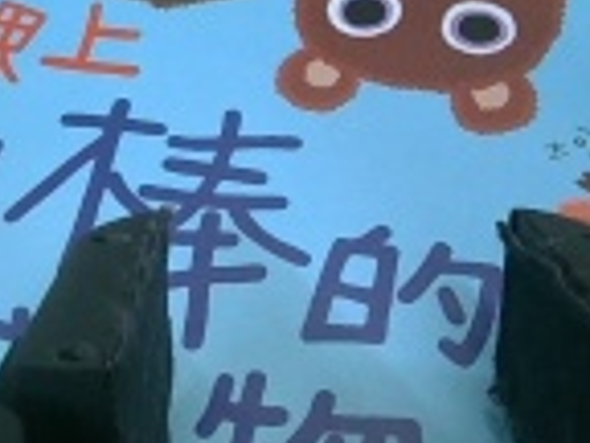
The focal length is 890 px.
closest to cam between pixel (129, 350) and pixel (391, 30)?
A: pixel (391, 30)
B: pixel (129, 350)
B: pixel (129, 350)
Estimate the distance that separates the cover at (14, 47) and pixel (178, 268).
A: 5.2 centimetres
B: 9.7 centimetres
A: 5.2 centimetres
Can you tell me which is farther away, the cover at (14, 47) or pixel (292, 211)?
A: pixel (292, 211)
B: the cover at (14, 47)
B: the cover at (14, 47)
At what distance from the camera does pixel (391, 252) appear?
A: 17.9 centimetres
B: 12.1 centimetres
B: 12.1 centimetres
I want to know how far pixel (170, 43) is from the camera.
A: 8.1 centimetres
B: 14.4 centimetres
B: 14.4 centimetres
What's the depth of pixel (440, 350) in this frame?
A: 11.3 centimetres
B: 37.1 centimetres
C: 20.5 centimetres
A: 11.3 centimetres
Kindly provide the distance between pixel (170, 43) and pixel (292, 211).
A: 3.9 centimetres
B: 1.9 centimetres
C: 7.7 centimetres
A: 3.9 centimetres
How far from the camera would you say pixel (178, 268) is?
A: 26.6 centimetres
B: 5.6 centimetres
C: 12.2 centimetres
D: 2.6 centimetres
C: 12.2 centimetres
